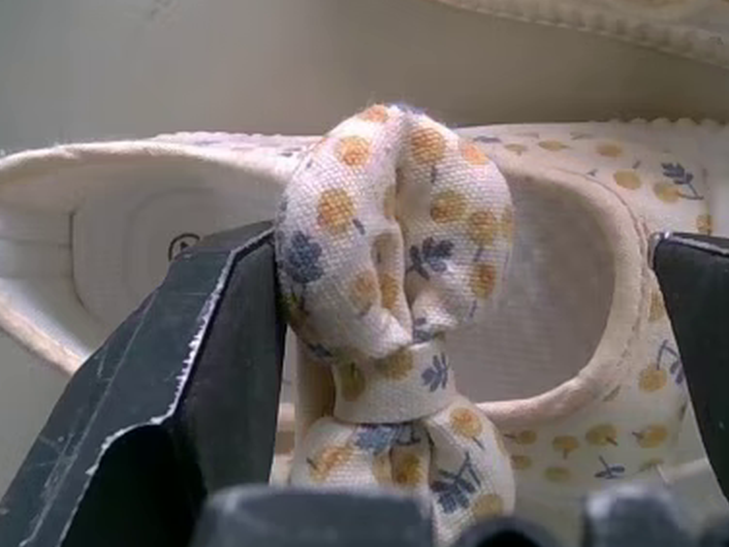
Question: distance from camera to the spot at pixel x=150, y=183? I need it in metres.
Answer: about 0.14 m

Question: How far away does the spot at pixel x=179, y=107 sit from the point where this was shot? I need it in metres.
Answer: about 0.18 m

Question: From the spot at pixel x=726, y=107, how far is the spot at pixel x=150, y=183? I need it in metres.
Answer: about 0.12 m

Question: Can you tell me which is farther away, the spot at pixel x=466, y=301 or the spot at pixel x=543, y=216?
Answer: the spot at pixel x=543, y=216

Question: Distance, the spot at pixel x=543, y=216 to the spot at pixel x=466, y=301? I need it in metres.
Answer: about 0.04 m

Question: What's the z-distance of the spot at pixel x=728, y=138 from the camera? I need it in metres.
Answer: about 0.14 m

Question: The spot at pixel x=728, y=138 from the spot at pixel x=88, y=76, distance? I need it in metres.
Answer: about 0.15 m

Question: Which is nearer to us in this shot, the spot at pixel x=726, y=107 or the spot at pixel x=88, y=76?
Answer: the spot at pixel x=726, y=107

